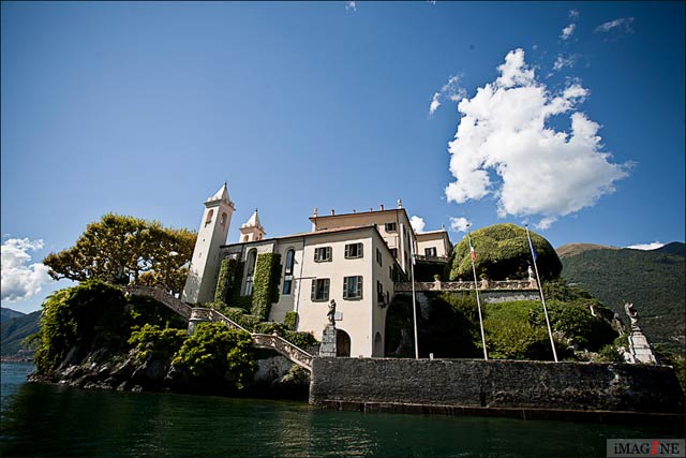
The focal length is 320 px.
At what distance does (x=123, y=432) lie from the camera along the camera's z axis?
993cm

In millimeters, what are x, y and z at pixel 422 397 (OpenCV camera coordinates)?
(4078, 8593, 16281)

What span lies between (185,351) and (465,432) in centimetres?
1751

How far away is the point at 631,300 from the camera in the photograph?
2530 inches

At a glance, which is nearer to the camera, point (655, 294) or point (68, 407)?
point (68, 407)

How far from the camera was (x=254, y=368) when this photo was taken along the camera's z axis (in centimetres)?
2036

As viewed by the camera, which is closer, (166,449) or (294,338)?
(166,449)

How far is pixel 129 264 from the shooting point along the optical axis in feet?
115

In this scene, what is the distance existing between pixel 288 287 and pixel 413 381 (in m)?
15.2

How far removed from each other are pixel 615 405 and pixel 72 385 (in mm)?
32656

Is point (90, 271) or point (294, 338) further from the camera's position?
point (90, 271)

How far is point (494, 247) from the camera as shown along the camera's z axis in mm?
33125

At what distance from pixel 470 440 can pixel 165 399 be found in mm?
15923

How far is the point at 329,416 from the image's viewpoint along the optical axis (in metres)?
14.4

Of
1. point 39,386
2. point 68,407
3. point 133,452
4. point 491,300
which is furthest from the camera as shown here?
point 491,300

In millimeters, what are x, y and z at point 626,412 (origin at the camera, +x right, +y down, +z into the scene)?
(12990, 8398, 14609)

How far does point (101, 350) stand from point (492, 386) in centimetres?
2773

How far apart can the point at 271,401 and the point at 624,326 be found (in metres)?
26.1

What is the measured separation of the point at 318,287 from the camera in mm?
27359

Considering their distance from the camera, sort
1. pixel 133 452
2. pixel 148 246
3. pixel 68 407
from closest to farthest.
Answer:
pixel 133 452 → pixel 68 407 → pixel 148 246

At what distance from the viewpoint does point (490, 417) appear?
49.3 ft

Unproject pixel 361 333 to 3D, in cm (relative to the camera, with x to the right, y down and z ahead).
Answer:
(141, 781, 2394)

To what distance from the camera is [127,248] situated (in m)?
34.5
